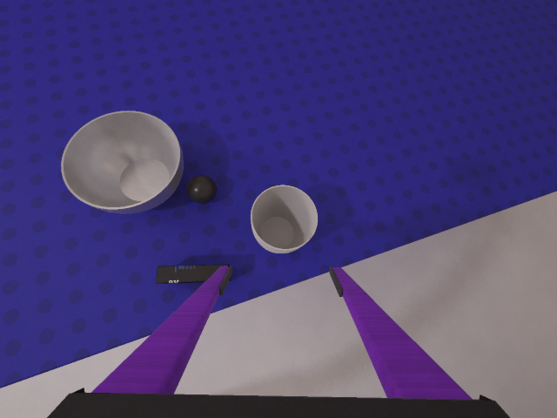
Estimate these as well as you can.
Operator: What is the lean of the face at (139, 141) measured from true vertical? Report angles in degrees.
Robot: 36
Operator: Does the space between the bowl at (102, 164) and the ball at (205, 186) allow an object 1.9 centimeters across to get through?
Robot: no
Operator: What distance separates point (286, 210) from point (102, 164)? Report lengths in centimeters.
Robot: 26.2
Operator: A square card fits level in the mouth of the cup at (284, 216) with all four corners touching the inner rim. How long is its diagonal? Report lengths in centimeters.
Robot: 7.2
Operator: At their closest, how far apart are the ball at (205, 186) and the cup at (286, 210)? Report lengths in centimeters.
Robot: 6.7
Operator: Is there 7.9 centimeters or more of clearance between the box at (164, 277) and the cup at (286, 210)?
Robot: no
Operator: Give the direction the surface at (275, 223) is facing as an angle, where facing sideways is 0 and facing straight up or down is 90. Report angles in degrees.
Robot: 90
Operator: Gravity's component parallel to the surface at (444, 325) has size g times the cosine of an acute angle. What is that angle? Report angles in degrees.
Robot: 90
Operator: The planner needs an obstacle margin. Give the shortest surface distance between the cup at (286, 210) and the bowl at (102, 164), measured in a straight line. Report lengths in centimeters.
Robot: 10.4
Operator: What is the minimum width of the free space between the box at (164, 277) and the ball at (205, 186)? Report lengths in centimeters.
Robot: 8.5
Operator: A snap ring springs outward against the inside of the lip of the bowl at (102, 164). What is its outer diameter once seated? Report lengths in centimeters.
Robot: 12.8
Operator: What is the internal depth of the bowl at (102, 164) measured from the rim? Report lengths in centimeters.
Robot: 6.4
